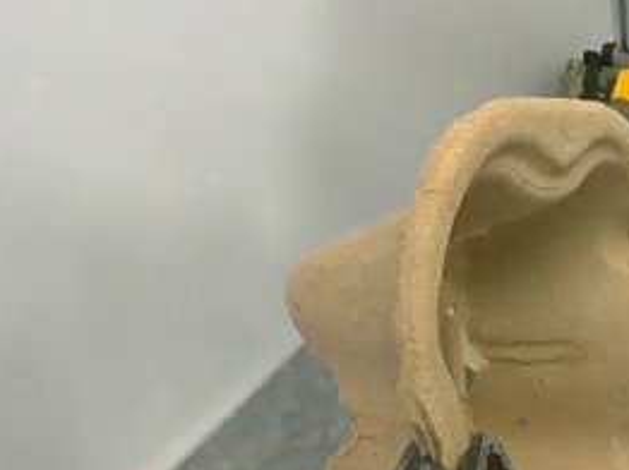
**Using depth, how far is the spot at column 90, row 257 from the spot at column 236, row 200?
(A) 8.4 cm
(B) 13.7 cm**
B

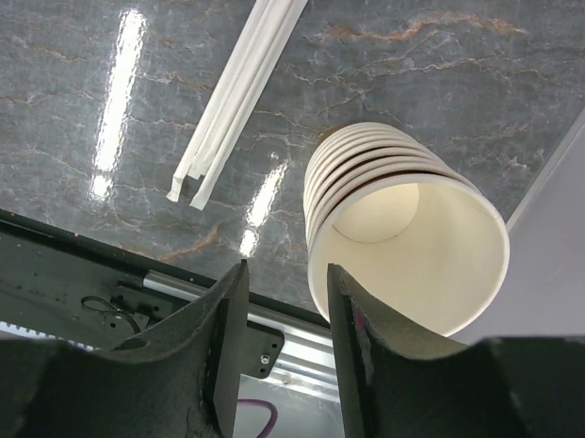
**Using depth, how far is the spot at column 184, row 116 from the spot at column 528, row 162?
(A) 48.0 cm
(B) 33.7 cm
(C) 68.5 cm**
B

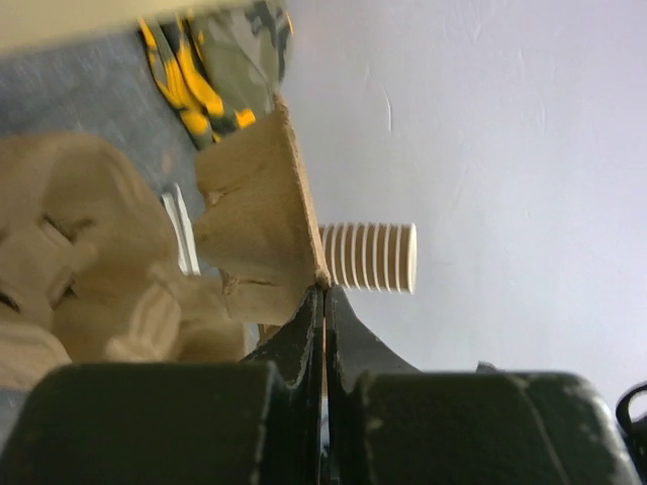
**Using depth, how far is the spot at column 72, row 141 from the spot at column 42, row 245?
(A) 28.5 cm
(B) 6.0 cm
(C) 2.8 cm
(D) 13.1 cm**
B

